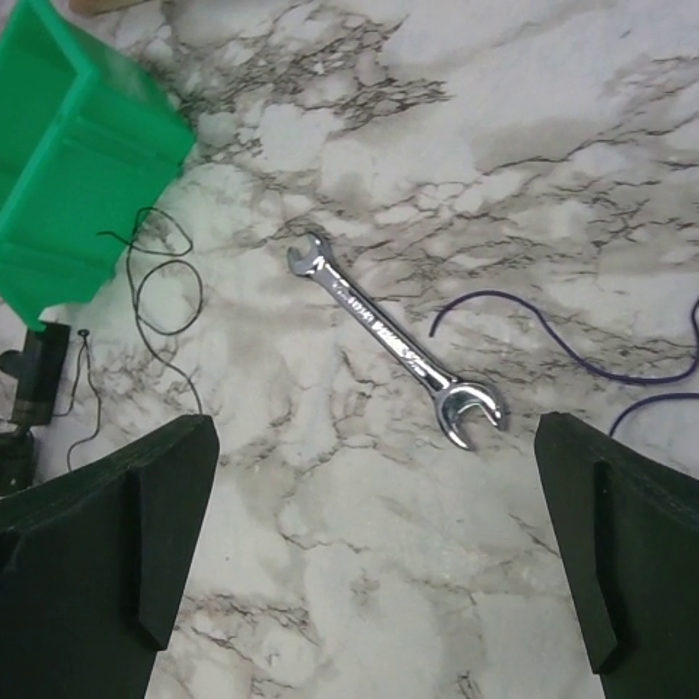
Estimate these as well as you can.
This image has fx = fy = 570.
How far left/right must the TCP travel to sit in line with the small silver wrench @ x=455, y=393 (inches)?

Right by 1.2 in.

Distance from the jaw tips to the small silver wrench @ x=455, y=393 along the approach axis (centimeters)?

About 6.4 cm.

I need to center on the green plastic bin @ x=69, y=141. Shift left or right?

Left.

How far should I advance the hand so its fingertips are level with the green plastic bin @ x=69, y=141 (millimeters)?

About 208 mm.

